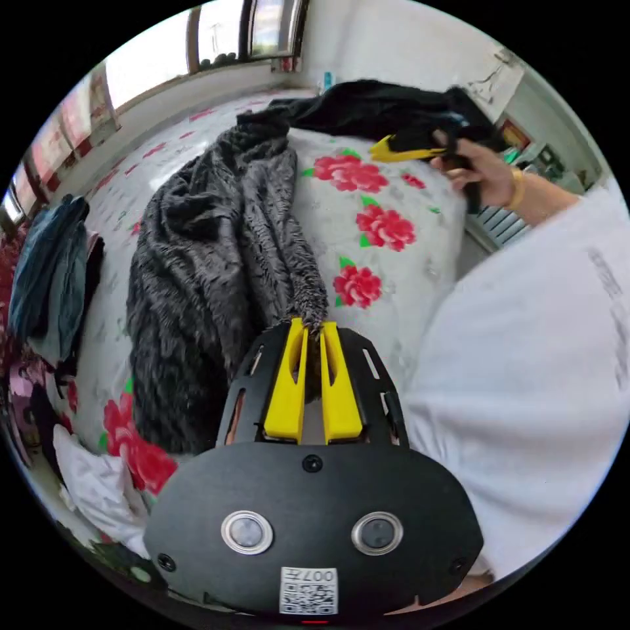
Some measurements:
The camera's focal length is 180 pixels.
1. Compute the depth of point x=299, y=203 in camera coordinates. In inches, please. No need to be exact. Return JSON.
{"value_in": 12}
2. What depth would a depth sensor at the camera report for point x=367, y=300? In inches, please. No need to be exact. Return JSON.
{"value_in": 11}
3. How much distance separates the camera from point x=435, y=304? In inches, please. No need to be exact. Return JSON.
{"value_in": 11}
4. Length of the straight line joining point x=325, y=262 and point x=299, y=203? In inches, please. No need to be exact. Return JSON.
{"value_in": 6}
